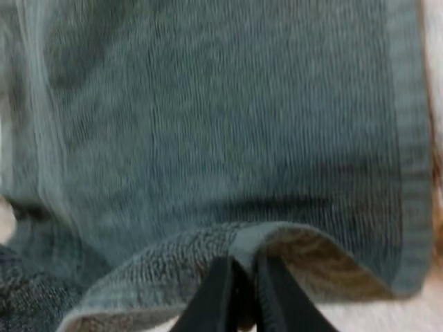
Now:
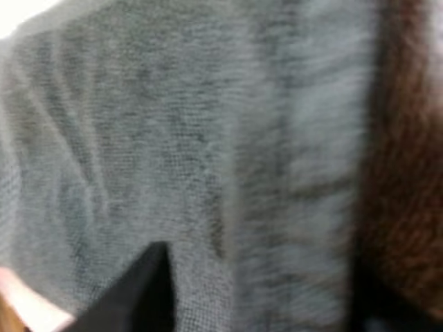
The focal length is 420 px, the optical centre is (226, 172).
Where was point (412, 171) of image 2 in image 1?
out of view
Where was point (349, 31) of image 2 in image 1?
out of view
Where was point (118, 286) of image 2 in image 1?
on the gripper
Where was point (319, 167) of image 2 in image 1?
out of view
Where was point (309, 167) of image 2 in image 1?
out of view
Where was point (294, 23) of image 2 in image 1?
out of view
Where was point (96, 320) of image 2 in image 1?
on the gripper
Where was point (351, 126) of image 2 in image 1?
out of view
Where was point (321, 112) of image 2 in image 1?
out of view
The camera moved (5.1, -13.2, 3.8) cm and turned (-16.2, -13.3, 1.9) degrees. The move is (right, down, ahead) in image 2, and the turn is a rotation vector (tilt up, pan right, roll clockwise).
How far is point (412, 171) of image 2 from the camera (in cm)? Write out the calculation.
Match in image 1: out of view, so can't triangulate
Depth by eye ~ 9.8 cm
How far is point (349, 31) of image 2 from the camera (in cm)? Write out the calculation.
Match in image 1: out of view, so can't triangulate
Depth by eye ~ 9.4 cm
